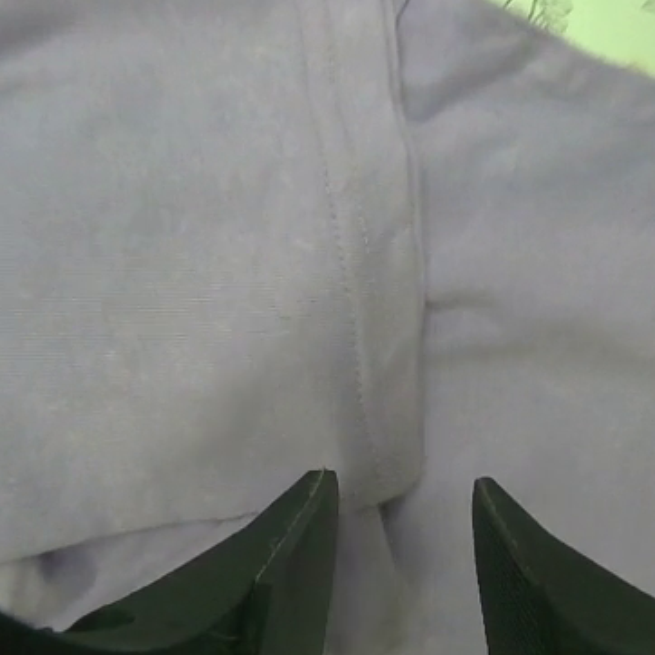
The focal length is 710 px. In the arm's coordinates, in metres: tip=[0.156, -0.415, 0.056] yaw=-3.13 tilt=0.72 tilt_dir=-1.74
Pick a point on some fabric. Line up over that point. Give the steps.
Fabric: at (590, 317)
Going straight down, the gripper lands at: (382, 457)
Error right in the image ≈ 0.057 m
Error up in the image ≈ 0.034 m
Image right, in the arm's axes = (cos(yaw), sin(yaw)) = (cos(-3.13), sin(-3.13)) = (-1.000, -0.012)
Image up, in the arm's axes = (-sin(yaw), cos(yaw)) = (0.012, -1.000)
Move = error right × image right + error up × image up = 0.057 × (-1.000, -0.012) + 0.034 × (0.012, -1.000) = (-0.057, -0.035) m
Goal = tip + move = (0.156, -0.415) + (-0.057, -0.035) = (0.099, -0.450) m
Length of the move = √((-0.057)² + (-0.035)²) = 0.067 m
Already lined up (within 0.02 m)? 0.067 ≥ 0.02, so no
